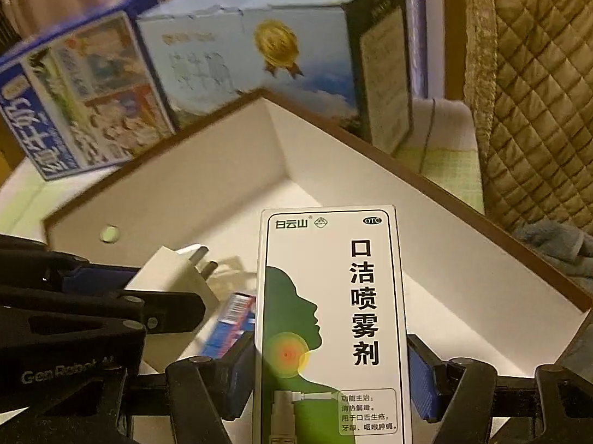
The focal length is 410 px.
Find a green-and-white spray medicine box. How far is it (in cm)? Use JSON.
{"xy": [332, 390], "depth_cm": 12.1}
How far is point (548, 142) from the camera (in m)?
0.438
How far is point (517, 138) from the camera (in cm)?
45.5
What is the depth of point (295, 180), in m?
0.438
